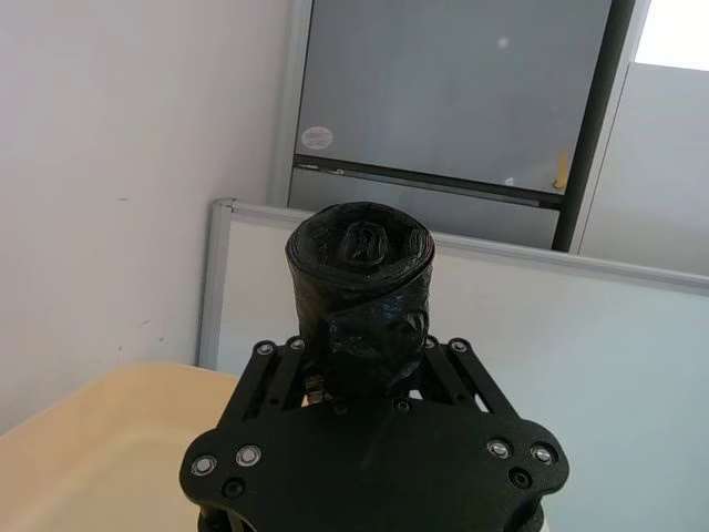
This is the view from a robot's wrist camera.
(1) how far is it the surface at (691, 483) to the surface at (329, 36)
Answer in a sentence.
Solution: The distance separating the surface at (691, 483) and the surface at (329, 36) is roughly 99.0 centimetres.
(2) Depth estimate for the surface at (564, 60), please. Answer in a sentence.
Solution: In camera coordinates, the surface at (564, 60) has a depth of 81.8 centimetres.
(3) Is the surface at (219, 375) or the surface at (691, 483) the nearer one? Answer in a sentence.
Solution: In the depth comparison of the surface at (219, 375) and the surface at (691, 483), the closer one is the surface at (219, 375).
(4) Depth of the surface at (127, 433) from the viewer? Answer in a sentence.
Solution: The distance between the lens and the surface at (127, 433) is 42.4 centimetres.
